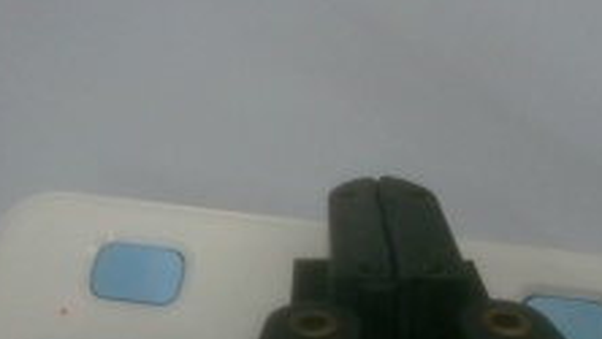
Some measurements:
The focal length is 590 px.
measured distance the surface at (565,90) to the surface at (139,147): 0.120 m
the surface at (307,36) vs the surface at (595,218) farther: the surface at (307,36)
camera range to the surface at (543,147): 0.158 m
